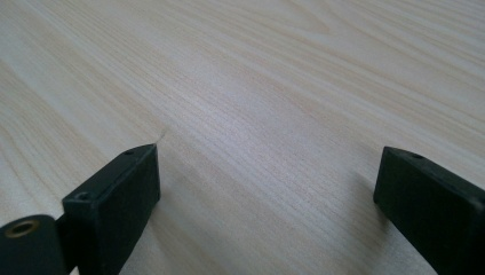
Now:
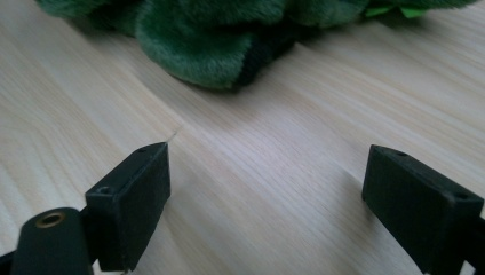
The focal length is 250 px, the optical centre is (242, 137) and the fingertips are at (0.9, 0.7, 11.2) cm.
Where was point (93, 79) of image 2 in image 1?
[58, 72]
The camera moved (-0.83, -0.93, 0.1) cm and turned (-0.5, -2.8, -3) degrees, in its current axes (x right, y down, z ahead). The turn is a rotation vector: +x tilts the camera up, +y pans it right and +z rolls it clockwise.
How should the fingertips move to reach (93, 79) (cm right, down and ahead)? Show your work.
In image 1: (58, 72)
Lens distortion: small
With the camera's turn undone = (58, 72) rotated by (0.5, 2.8, 3) degrees = (79, 63)
Parallax in y = 63 - 79 = -16 px
Pixels from centre = 63 - 137 = -74 px
Depth = (focal length * move down - pixels from centre * move ahead) / parallax = (250 * (-0.93) - (-74) * 0.1) / (-16) = (-232.5 - (-7.4)) / (-16) = -225.1 / (-16) = 14.1 cm
Right of the camera = (x - centre x) * depth / focal length = (93 - 242) * 14.1 / 250 = -8.4 cm
Down from the camera = (y - centre y) * depth / focal length = (79 - 137) * 14.1 / 250 = -3.3 cm
Offset = (right, down, depth) - fingertips = (-8.4, -3.3, 14.1) - (0.9, 0.7, 11.2) = (-9.3, -4.0, 2.9) cm
Would the fingertips close on that exact spot? no
